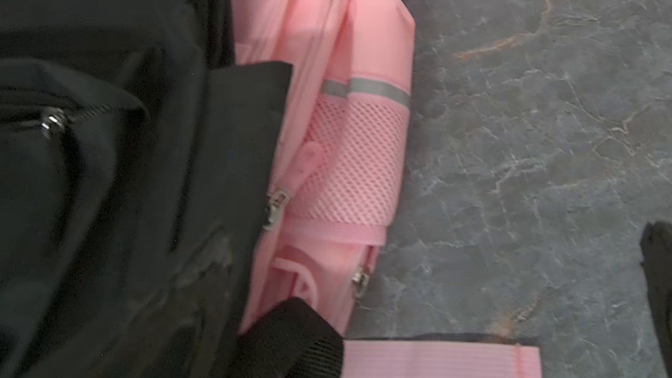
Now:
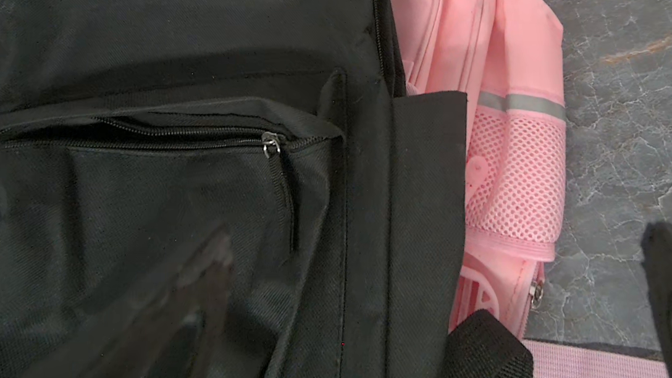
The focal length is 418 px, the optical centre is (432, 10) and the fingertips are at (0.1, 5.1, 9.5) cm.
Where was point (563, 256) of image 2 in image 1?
[401, 247]
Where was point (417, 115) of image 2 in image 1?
[233, 85]
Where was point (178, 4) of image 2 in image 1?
out of view
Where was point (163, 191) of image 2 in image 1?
out of view
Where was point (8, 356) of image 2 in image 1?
out of view
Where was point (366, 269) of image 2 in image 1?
[145, 250]
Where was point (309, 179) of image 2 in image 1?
[91, 155]
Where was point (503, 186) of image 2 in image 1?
[334, 170]
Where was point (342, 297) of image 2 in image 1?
[117, 290]
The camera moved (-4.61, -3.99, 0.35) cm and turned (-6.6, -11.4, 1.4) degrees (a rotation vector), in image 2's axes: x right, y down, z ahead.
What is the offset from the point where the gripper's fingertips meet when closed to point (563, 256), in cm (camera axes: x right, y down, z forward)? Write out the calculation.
Match in image 1: (401, 247)
Lens distortion: small
Corrected for the turn = (401, 247) rotated by (6.6, 11.4, -1.4) degrees = (489, 188)
Disparity in x = 489 − 563 = -74 px
Pixels from centre = 489 − 432 = 57 px
Depth = (focal length × move right − pixels from centre × move ahead) ÷ disparity = (418 × (-4.61) − 57 × 0.35) ÷ (-74) = (-1926.98 − 19.95) ÷ (-74) = -1946.93 ÷ (-74) = 26.3 cm
Right of the camera ≈ 8.3 cm
Down from the camera ≈ 14.4 cm
Offset = (right, down, depth) − fingertips = (8.3, 14.4, 26.3) − (0.1, 5.1, 9.5) = (8.2, 9.3, 16.8) cm
Between the fingers? no
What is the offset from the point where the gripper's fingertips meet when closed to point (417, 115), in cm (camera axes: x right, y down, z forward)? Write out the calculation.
Match in image 1: (233, 85)
Lens distortion: small
Corrected for the turn = (233, 85) rotated by (6.6, 11.4, -1.4) degrees = (330, 36)
Disparity in x = 330 − 417 = -87 px
Pixels from centre = 330 − 432 = -102 px
Depth = (focal length × move right − pixels from centre × move ahead) ÷ disparity = (418 × (-4.61) − (-102) × 0.35) ÷ (-87) = (-1926.98 − (-35.7)) ÷ (-87) = -1891.28 ÷ (-87) = 21.7 cm
Right of the camera ≈ -0.8 cm
Down from the camera ≈ 5.1 cm
Offset = (right, down, depth) − fingertips = (-0.8, 5.1, 21.7) − (0.1, 5.1, 9.5) = (-0.9, 0.0, 12.2) cm
Between the fingers? no
